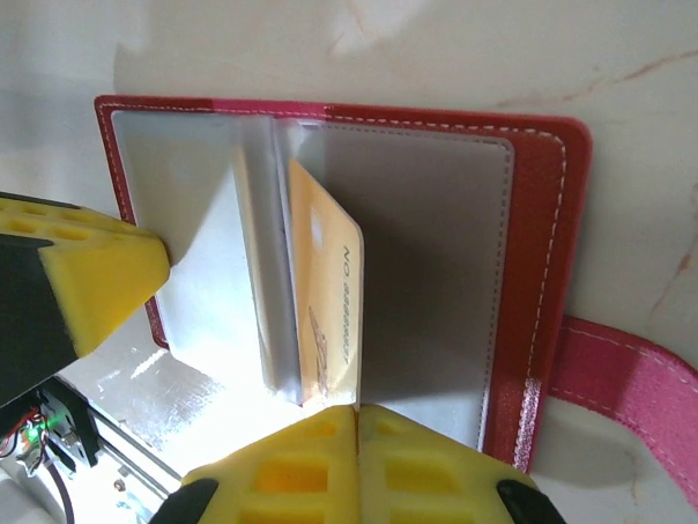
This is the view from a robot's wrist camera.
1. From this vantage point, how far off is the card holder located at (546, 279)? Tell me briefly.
8.8 cm.
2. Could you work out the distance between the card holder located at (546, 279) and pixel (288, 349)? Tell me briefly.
Estimated: 8.4 cm.
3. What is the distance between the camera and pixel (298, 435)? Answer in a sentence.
It's roughly 7.6 cm from the lens.
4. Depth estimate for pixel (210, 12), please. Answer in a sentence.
Pixel (210, 12) sits about 12.0 cm away.
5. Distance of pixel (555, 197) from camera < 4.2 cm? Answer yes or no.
No
